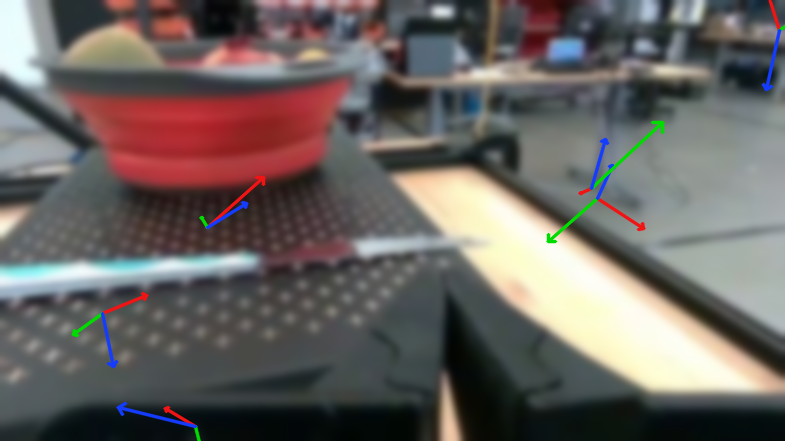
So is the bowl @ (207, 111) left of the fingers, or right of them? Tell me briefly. I'm going with left.
